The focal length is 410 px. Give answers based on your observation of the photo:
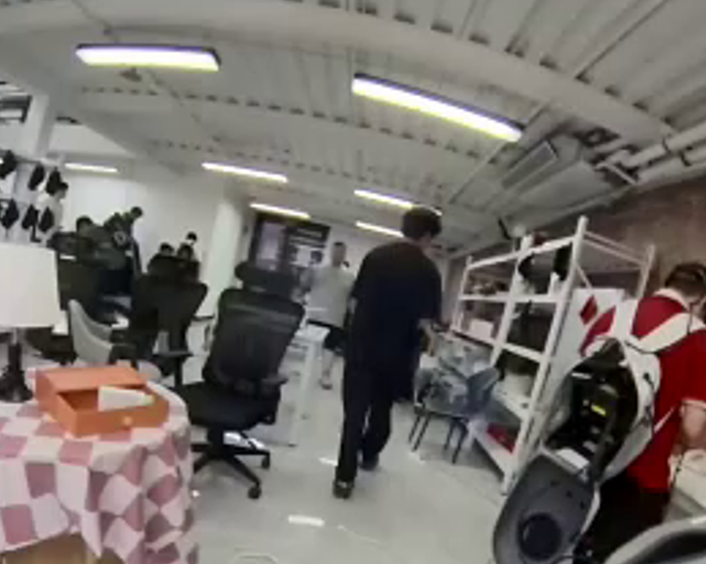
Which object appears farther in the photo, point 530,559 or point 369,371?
point 369,371

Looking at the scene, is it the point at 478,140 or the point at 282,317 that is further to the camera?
the point at 478,140

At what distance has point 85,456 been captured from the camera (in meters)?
0.680

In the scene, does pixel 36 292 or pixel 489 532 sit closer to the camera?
pixel 36 292

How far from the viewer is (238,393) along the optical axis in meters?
2.187

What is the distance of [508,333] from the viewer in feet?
11.373

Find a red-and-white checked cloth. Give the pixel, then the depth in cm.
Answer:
[77,491], 65.0 cm

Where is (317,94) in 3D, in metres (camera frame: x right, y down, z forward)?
(-0.344, -1.815, 3.988)

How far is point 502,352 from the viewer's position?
11.560 feet

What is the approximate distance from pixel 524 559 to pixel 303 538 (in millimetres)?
982

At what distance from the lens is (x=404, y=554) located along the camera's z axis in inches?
62.60

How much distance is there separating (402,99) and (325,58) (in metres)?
0.903

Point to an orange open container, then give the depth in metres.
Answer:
(102, 393), 0.844 metres

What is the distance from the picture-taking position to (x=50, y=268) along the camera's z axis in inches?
35.43

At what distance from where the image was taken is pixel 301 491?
6.685 ft

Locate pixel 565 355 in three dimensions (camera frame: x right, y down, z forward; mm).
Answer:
(1333, 414, 2360)

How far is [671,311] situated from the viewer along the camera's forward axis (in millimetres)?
1126

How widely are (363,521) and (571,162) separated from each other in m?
3.091

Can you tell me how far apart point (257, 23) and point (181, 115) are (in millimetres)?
2796
